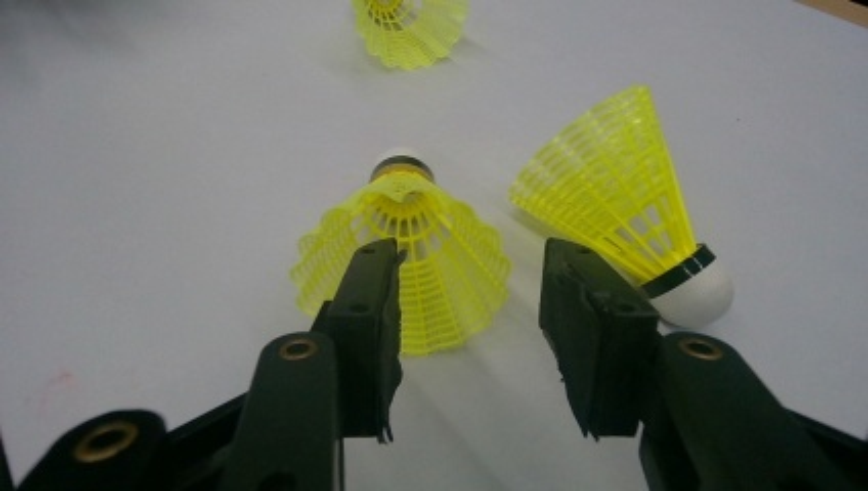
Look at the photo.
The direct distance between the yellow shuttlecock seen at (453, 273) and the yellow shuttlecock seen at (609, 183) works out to 62 mm.
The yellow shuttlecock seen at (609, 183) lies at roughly 146 mm from the camera.
